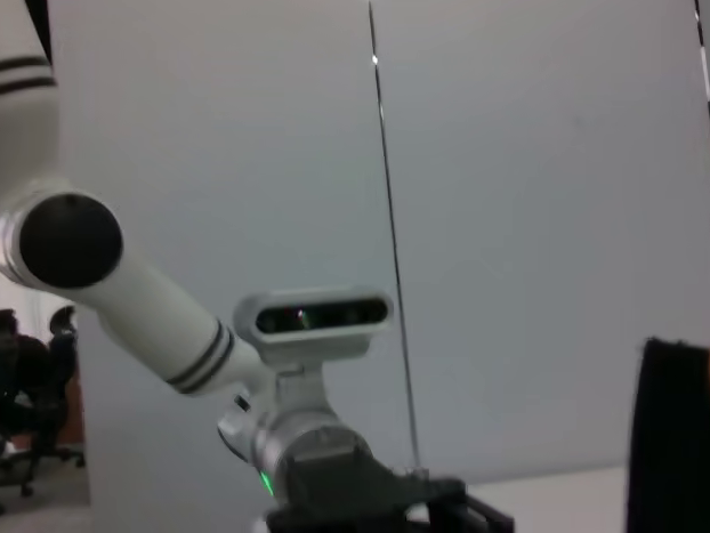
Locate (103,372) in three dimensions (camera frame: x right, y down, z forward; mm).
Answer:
(-291, 123, 811)

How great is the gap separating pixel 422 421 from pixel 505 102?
0.397 metres

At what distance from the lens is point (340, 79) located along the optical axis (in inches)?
32.76

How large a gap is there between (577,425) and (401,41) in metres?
0.507

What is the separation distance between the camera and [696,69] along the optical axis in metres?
0.833

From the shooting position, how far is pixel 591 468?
823 mm

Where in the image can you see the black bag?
[677,438]

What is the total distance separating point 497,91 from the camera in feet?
2.737

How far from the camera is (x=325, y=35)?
0.834 m

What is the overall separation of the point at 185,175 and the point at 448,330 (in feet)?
1.194

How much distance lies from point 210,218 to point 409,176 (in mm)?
243

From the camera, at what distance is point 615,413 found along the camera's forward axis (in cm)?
82.9

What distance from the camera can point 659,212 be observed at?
82.8 centimetres

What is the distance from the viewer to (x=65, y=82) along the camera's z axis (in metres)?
0.824

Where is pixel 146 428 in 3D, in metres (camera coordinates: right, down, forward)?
(-0.241, 0.188, 0.811)
